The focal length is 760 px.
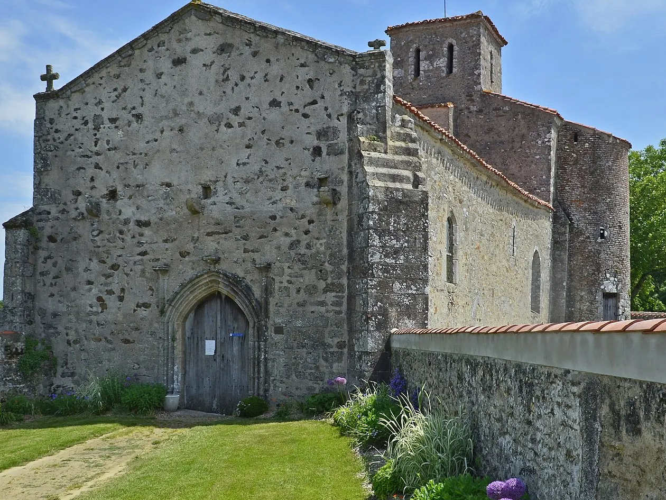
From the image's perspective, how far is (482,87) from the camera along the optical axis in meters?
24.9

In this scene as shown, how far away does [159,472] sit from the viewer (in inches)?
379

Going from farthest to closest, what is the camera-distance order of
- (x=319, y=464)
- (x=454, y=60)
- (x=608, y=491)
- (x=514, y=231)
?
1. (x=454, y=60)
2. (x=514, y=231)
3. (x=319, y=464)
4. (x=608, y=491)

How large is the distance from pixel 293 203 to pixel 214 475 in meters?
5.95

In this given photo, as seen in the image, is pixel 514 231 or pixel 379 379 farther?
pixel 514 231

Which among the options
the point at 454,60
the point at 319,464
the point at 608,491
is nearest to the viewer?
the point at 608,491

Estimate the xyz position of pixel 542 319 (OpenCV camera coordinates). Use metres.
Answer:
(6.76, 2.25, 24.48)

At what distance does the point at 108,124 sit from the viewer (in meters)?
15.4

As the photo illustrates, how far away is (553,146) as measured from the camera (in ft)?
81.0

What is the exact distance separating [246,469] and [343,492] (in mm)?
1825

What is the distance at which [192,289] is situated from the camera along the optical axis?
1475 cm

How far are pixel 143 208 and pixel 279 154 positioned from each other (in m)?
3.00

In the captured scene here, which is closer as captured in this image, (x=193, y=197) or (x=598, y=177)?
(x=193, y=197)

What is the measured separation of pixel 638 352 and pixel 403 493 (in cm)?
400

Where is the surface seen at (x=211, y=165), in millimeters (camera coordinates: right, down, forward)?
(-2304, -1616, 14616)

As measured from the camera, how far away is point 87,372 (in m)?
15.3

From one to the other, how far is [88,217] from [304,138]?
4749mm

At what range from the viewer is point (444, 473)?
699 cm

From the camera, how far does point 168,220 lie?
14883 mm

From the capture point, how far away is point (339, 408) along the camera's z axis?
492 inches

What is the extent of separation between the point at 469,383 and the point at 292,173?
741 centimetres

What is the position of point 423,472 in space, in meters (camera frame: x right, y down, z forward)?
(0.85, 2.07, 7.17)

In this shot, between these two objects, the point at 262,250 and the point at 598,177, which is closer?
the point at 262,250
